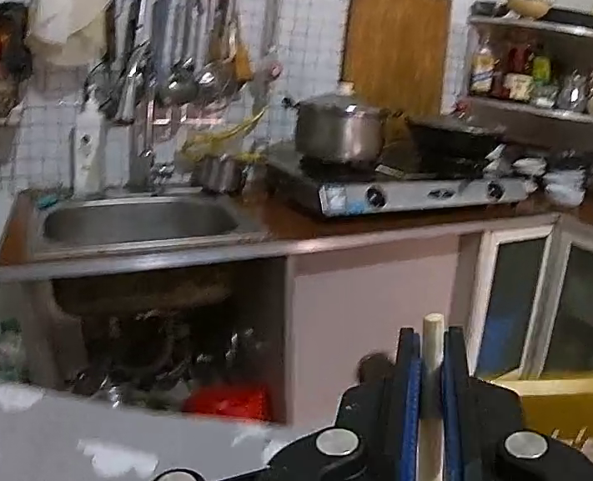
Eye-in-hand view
Question: Compute the depth of the corner shelf at (564, 71) in camera coordinates.
1) 3.57 m
2) 0.44 m
3) 1.78 m
4) 0.89 m
Answer: 3

Question: Check which of the surface at (75, 363) and the gas stove at (405, 187) is farther from the camera.
1) the gas stove at (405, 187)
2) the surface at (75, 363)
Answer: 2

Question: Between the sink at (138, 221) and the surface at (218, 18), which is at greater depth?
1) the surface at (218, 18)
2) the sink at (138, 221)
Answer: 1

Question: From the camera, how far is the surface at (148, 267)?
1) 0.50 m
2) 0.94 m
3) 0.14 m
4) 0.27 m
Answer: 2

Question: Any idea how far the sink at (138, 221) is from the gas stove at (405, 187)?
1) 0.96 m
2) 0.65 m
3) 0.45 m
Answer: 2

Question: What's farther from the viewpoint: the surface at (142, 127) or the surface at (18, 23)?
1) the surface at (142, 127)
2) the surface at (18, 23)
Answer: 1

Question: Depth to the surface at (375, 283), please.
1) 0.65 m
2) 2.52 m
3) 4.96 m
4) 1.28 m
Answer: 4

Question: How far away does the surface at (314, 348) sit from the point where this was shot?
1) 1.25 m
2) 0.65 m
Answer: 1

